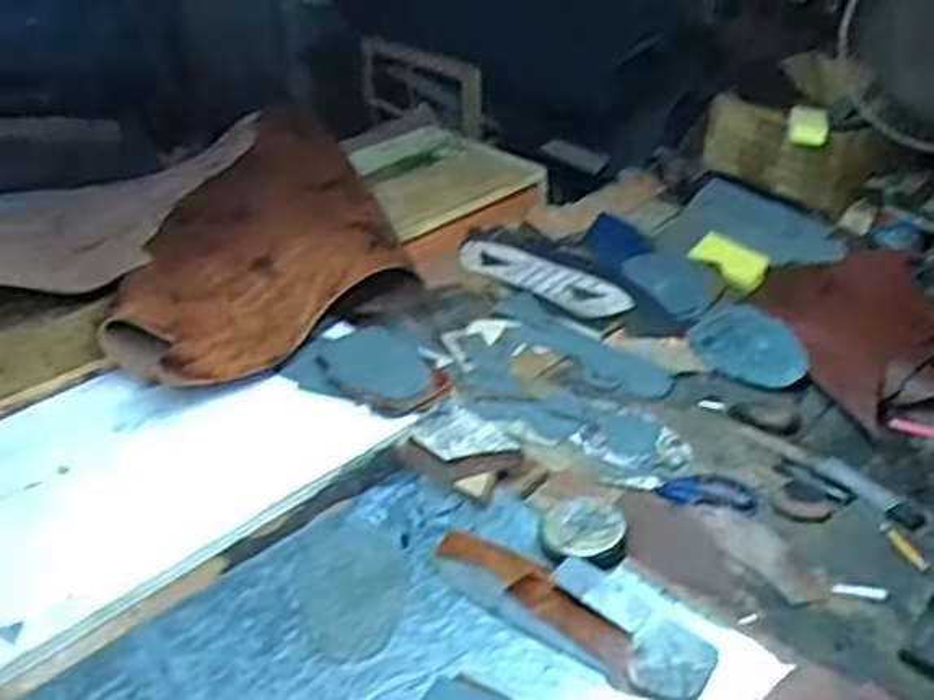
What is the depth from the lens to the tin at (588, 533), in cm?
83.4
